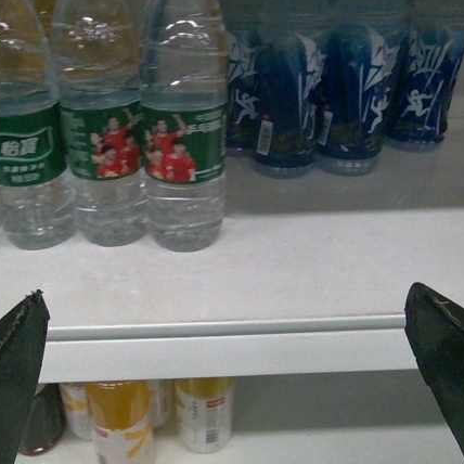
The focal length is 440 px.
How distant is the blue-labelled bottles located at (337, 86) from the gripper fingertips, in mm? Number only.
396
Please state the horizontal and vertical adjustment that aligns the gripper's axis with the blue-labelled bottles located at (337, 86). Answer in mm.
right: 146; down: 39
